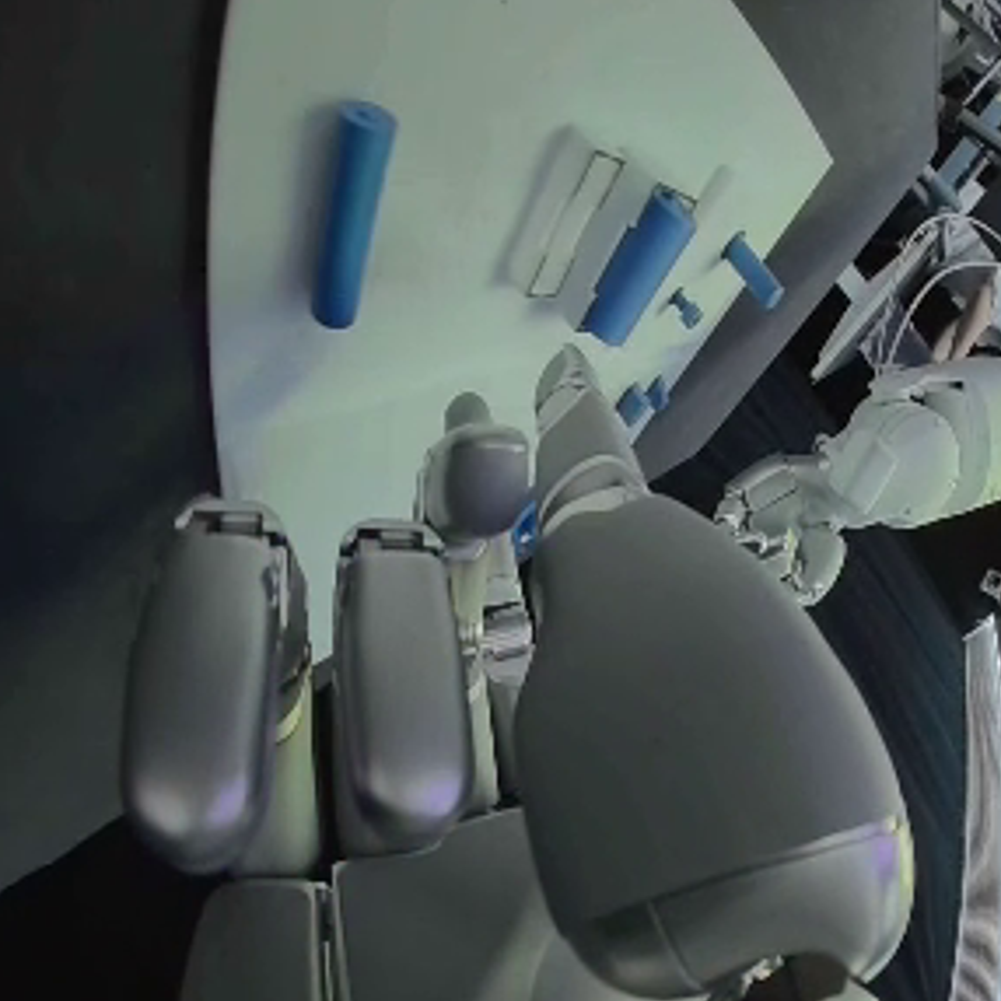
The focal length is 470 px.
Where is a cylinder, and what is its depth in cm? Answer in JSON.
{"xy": [642, 260], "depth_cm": 18.2}
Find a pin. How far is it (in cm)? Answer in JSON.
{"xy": [351, 215], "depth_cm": 9.8}
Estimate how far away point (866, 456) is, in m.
0.344
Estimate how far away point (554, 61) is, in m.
0.117
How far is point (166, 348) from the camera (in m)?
0.098
